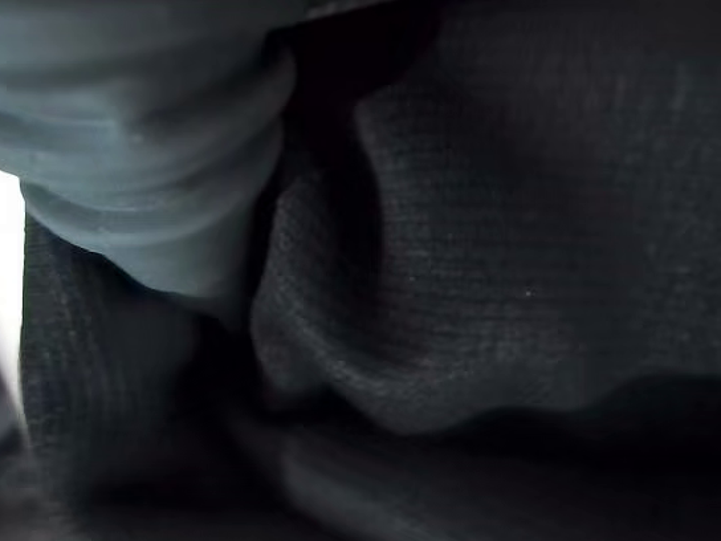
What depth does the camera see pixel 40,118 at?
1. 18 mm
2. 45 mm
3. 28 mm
2.
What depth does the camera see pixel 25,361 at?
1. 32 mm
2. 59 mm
2.
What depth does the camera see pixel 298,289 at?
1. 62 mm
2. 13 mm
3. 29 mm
1.
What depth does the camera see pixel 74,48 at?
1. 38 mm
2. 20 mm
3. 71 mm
1.
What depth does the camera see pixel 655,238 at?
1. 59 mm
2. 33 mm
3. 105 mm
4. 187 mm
1.
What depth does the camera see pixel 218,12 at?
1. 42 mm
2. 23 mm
1.
